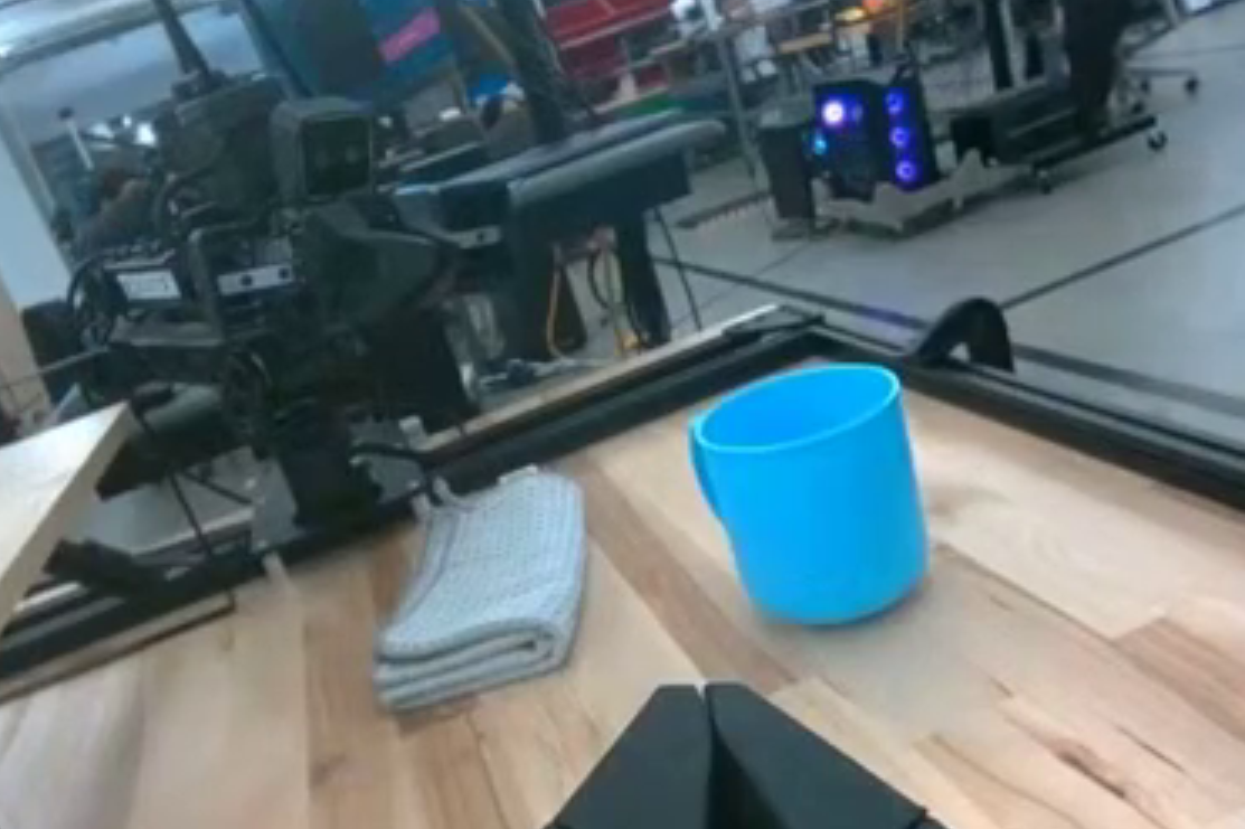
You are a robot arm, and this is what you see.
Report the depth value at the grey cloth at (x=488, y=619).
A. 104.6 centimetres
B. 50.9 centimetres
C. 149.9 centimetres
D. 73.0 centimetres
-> B
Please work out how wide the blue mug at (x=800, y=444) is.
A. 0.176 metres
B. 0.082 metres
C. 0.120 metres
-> B
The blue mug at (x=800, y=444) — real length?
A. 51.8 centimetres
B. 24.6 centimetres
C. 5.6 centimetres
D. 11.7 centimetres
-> D
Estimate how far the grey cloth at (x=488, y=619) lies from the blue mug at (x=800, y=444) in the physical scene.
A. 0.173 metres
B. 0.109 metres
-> A
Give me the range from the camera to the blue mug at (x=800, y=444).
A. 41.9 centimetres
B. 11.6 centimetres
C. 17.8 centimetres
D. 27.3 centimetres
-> A
